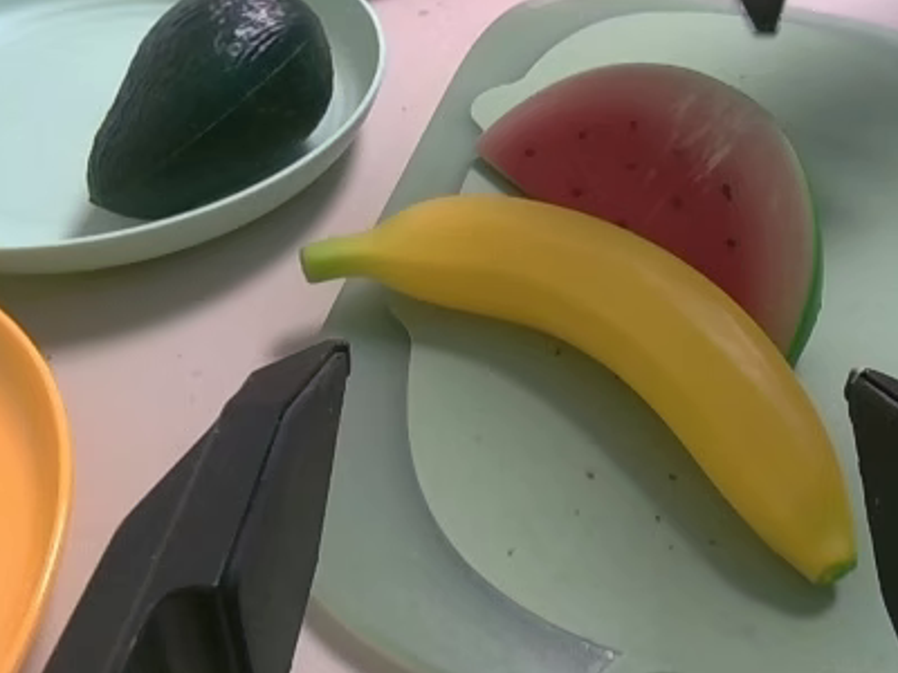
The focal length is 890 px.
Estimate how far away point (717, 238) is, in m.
0.264
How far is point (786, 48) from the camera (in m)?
0.386
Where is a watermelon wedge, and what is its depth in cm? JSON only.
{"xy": [647, 146], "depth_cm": 28.5}
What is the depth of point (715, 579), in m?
0.212
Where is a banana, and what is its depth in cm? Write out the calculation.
Pixel: (542, 268)
Edges: (400, 214), (840, 476)
Span in the image = sqrt((840 - 400)^2 + (476 - 214)^2) = 512 px
Real span ≈ 13.9 cm
Distance = focal length * real span / span in the image = 890 * 13.9 / 512 = 24.2 cm
